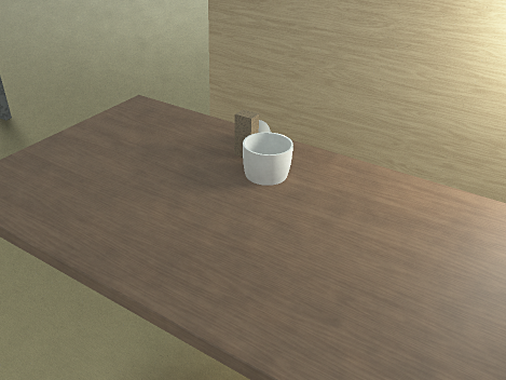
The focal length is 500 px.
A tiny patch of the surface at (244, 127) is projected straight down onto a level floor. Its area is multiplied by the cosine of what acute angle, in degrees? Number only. 90
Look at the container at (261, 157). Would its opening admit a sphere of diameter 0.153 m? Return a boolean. false
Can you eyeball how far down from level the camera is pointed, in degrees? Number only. 33
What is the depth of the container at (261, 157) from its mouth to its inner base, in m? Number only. 0.065
